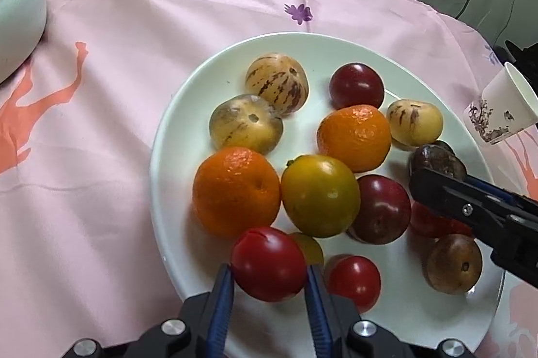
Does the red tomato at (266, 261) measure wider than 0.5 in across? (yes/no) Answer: Yes
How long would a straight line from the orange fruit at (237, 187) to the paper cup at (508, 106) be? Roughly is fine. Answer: 11 in
